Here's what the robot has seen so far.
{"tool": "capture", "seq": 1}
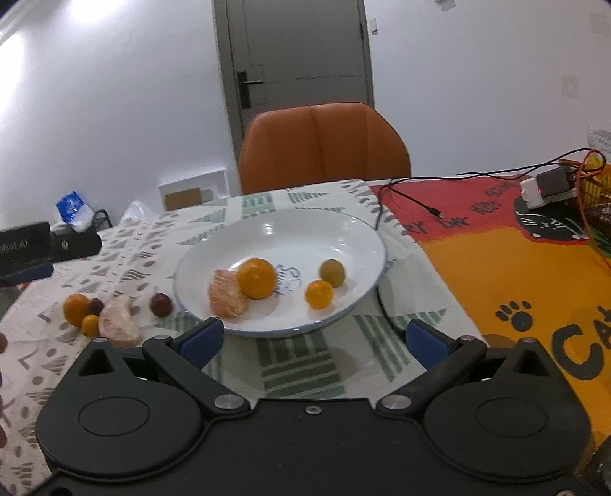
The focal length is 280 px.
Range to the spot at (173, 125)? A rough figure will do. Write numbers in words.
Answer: one hundred forty-five centimetres
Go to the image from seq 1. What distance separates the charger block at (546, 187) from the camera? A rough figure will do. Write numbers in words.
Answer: thirty-six centimetres
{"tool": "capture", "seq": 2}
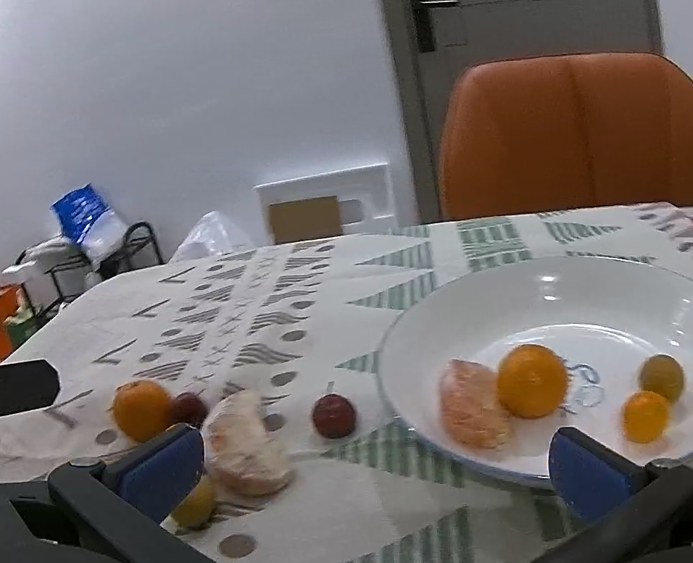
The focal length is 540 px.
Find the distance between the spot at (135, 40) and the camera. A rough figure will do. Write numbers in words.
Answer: one hundred seventy centimetres
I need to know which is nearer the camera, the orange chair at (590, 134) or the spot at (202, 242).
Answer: the orange chair at (590, 134)
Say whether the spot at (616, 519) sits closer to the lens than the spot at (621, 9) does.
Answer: yes
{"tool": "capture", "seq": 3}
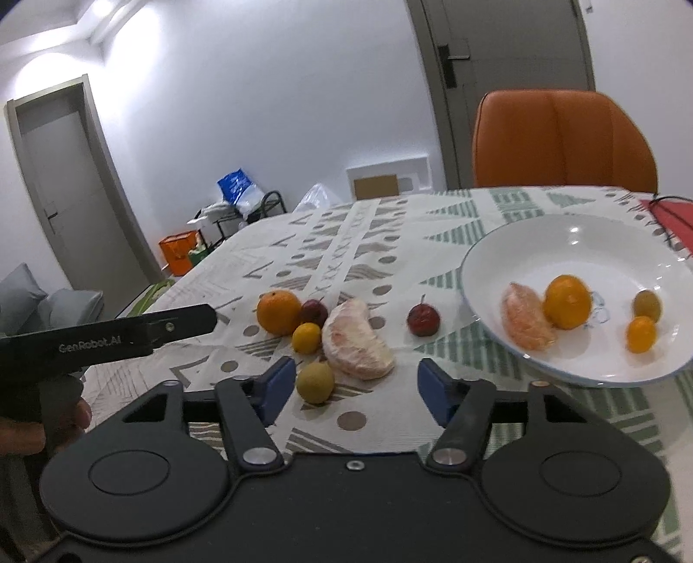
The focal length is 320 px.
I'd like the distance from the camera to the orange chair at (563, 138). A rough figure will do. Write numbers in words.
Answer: fifty-eight centimetres
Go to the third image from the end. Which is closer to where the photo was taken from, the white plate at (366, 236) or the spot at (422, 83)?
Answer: the white plate at (366, 236)
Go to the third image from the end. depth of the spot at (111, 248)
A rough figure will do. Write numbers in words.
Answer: forty-two centimetres
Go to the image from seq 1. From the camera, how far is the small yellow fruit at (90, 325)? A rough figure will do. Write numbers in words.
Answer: twenty-three centimetres
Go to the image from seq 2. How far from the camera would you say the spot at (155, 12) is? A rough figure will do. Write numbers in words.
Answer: one hundred sixty-five centimetres
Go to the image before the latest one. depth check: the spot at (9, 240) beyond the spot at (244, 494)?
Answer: yes
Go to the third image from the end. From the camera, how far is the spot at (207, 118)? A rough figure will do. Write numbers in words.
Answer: one hundred forty-seven centimetres
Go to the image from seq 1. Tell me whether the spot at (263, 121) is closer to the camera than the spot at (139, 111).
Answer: yes
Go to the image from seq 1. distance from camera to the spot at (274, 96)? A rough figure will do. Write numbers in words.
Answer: one hundred forty-eight centimetres
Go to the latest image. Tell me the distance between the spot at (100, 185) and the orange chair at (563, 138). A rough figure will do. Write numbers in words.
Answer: two hundred ninety-five centimetres
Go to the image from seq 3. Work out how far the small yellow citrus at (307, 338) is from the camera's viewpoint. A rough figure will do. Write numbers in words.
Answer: twenty-five centimetres
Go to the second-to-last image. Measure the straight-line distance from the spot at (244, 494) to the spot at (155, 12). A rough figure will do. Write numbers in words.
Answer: one hundred eighty-five centimetres
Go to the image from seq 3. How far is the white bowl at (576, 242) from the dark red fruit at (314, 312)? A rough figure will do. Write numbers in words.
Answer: twenty-five centimetres
